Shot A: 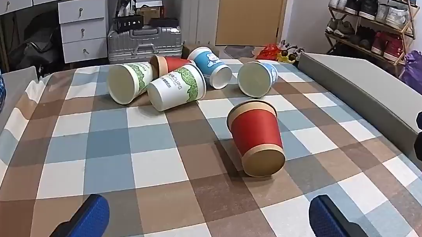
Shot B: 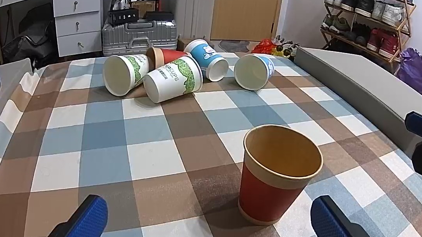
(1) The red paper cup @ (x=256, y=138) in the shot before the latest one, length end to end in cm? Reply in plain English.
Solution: My estimate is 10.0 cm.
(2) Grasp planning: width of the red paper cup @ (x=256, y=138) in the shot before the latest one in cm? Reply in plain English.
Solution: 5.8 cm
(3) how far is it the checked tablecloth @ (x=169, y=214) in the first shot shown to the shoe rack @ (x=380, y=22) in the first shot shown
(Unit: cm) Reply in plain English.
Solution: I'd say 155.3 cm.
